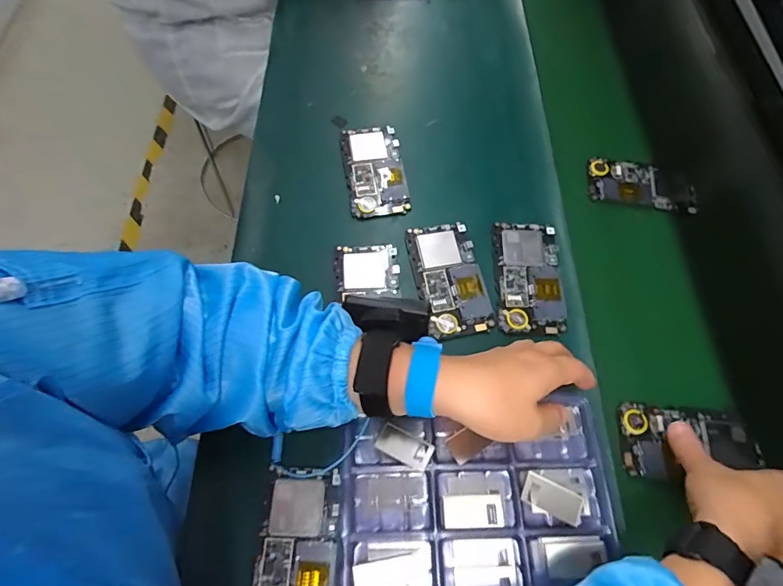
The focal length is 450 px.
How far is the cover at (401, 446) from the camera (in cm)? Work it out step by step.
Edges: (378, 433), (430, 460)
Real size ~ 4.7 cm
Size in pixels = sqrt((430 - 378)**2 + (460 - 433)**2) = 59 px
Depth = focal length * real size / size in pixels = 450 * 4.7 / 59 = 35.8 cm
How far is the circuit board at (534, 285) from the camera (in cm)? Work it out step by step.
Edges: (526, 224), (534, 335)
Real size ~ 11.4 cm
Size in pixels = sqrt((534 - 526)**2 + (335 - 224)**2) = 111 px
Depth = focal length * real size / size in pixels = 450 * 11.4 / 111 = 46.2 cm
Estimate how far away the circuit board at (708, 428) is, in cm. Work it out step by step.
Edges: (620, 440), (763, 455)
Real size ~ 13.1 cm
Size in pixels = sqrt((763 - 620)**2 + (455 - 440)**2) = 144 px
Depth = focal length * real size / size in pixels = 450 * 13.1 / 144 = 40.9 cm
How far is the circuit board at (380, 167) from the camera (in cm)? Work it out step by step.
Edges: (367, 128), (381, 217)
Real size ~ 10.5 cm
Size in pixels = sqrt((381 - 367)**2 + (217 - 128)**2) = 90 px
Depth = focal length * real size / size in pixels = 450 * 10.5 / 90 = 52.5 cm
